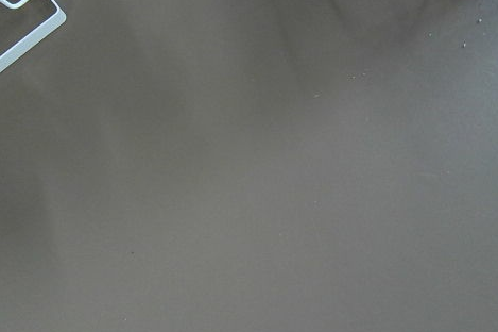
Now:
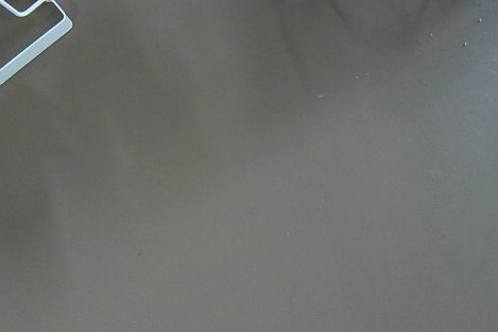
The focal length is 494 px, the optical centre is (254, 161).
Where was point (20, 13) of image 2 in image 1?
[13, 5]
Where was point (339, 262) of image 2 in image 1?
[331, 263]
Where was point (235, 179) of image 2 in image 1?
[229, 178]
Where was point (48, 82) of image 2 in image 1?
[41, 76]
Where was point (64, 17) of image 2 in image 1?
[57, 9]
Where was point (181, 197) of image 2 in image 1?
[174, 195]
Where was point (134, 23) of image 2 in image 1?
[129, 17]
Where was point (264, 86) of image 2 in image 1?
[260, 85]
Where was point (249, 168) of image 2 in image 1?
[243, 168]
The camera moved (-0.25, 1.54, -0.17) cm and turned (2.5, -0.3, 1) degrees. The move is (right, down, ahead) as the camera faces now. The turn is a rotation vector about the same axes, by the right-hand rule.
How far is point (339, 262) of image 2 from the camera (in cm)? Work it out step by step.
Same point in image 1: (331, 263)
Lens distortion: small
Corrected for the turn = (331, 263) rotated by (-2.5, 0.3, -1) degrees = (336, 284)
Shift in y = 284 - 262 = 22 px
Pixels from centre = 284 - 161 = 123 px
Depth = (focal length * move down - pixels from centre * move ahead) / shift = (494 * 1.54 - 123 * (-0.17)) / 22 = (760.76 - (-20.91)) / 22 = 781.67 / 22 = 35.5 cm
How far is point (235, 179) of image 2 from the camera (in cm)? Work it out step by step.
Same point in image 1: (229, 178)
Lens distortion: small
Corrected for the turn = (229, 178) rotated by (-2.5, 0.3, -1) degrees = (232, 200)
Shift in y = 200 - 179 = 21 px
Pixels from centre = 200 - 161 = 39 px
Depth = (focal length * move down - pixels from centre * move ahead) / shift = (494 * 1.54 - 39 * (-0.17)) / 21 = (760.76 - (-6.63)) / 21 = 767.39 / 21 = 36.5 cm
